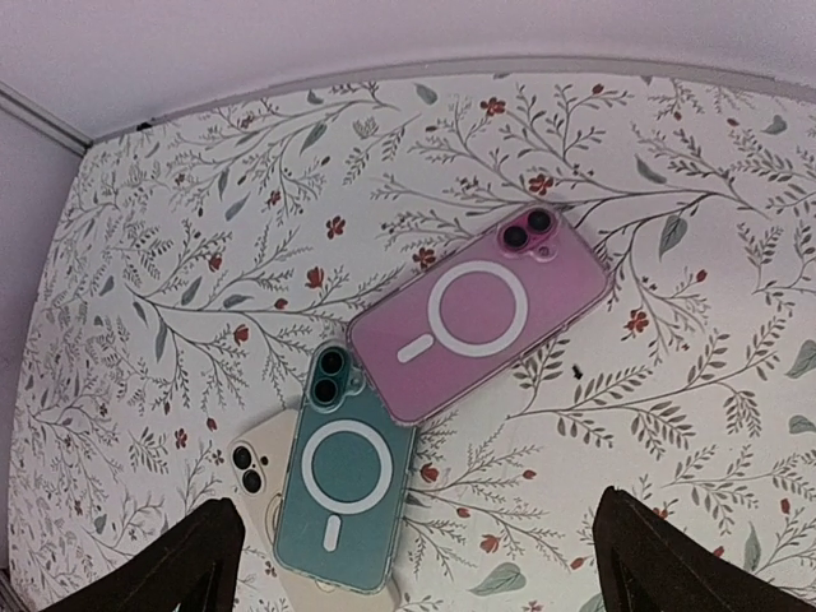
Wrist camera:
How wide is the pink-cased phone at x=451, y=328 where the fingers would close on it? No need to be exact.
0.07 metres

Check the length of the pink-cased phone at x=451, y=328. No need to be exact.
0.15 metres

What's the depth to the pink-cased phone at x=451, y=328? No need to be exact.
0.24 metres

